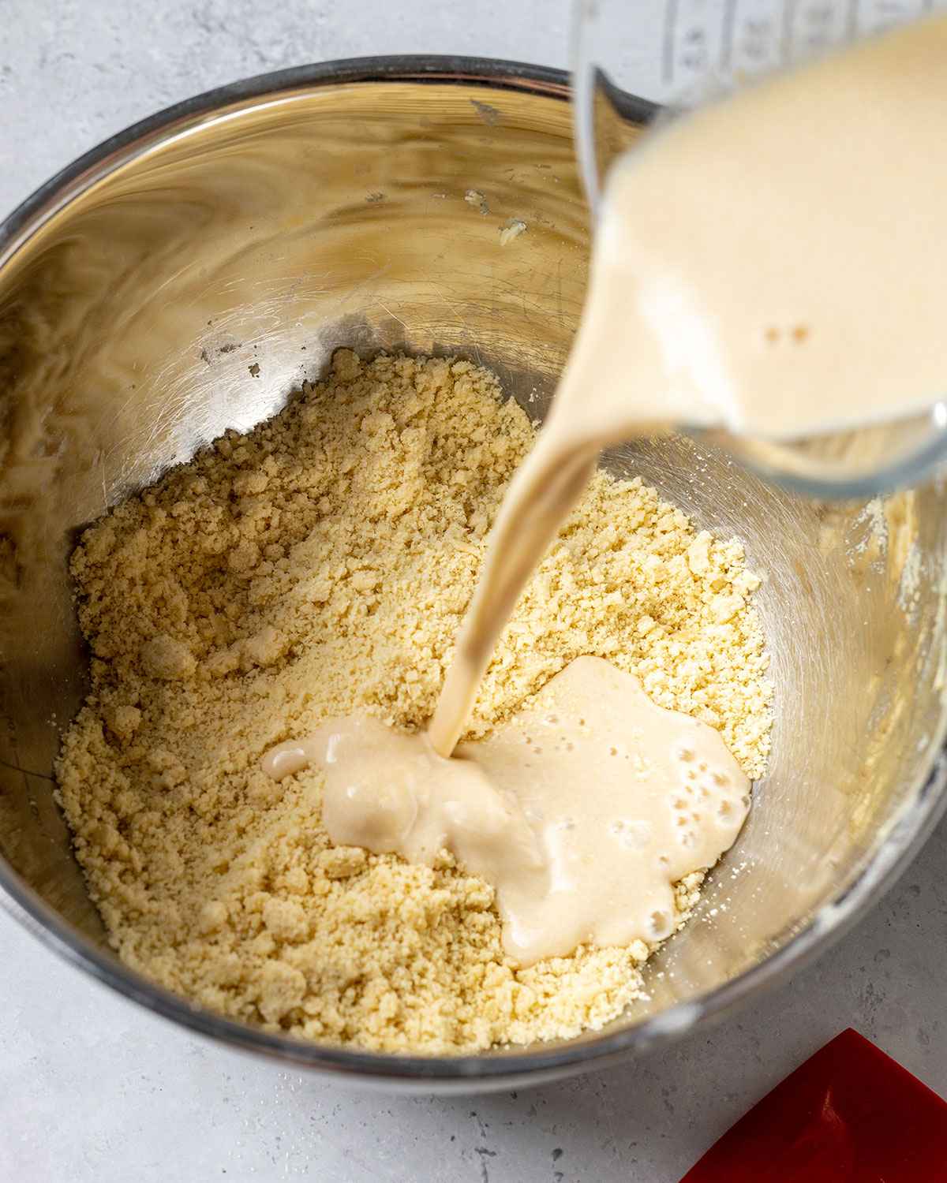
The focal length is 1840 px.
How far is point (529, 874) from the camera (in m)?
0.384
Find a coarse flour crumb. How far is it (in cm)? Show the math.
Position in the image: (371, 634)
Opposite edges: (181, 989), (530, 427)
Apparent size = √((530 - 181)² + (989 - 427)²) = 662 px
Actual size ≈ 14.5 cm
Distance = focal length × actual size / apparent size = 1840 × 14.5 / 662 = 40.3 cm
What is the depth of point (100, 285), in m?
0.388
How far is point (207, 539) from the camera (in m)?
0.412
